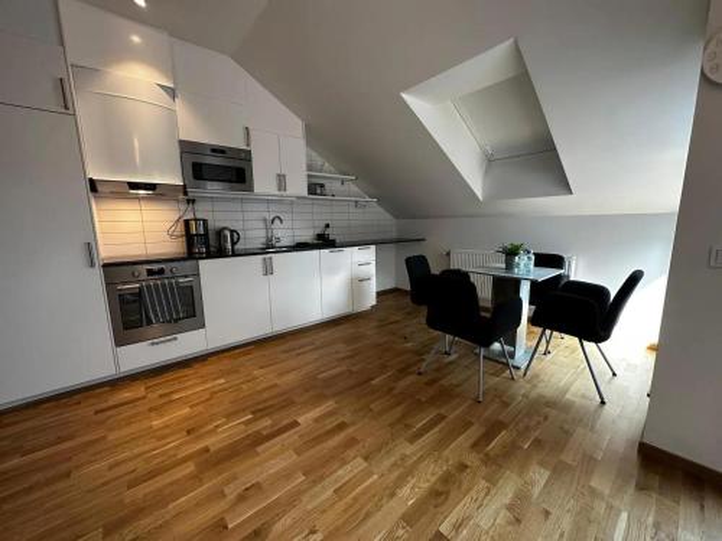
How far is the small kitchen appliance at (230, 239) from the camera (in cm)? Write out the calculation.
Endpoints: (229, 227), (229, 255)
Real size ≈ 29.6 cm
Size in the image = 255 - 227 = 28 px
Focal length ≈ 300 px
Distance from the camera = focal length * real size / size in the image = 300 * 29.6 / 28 = 317.1 cm
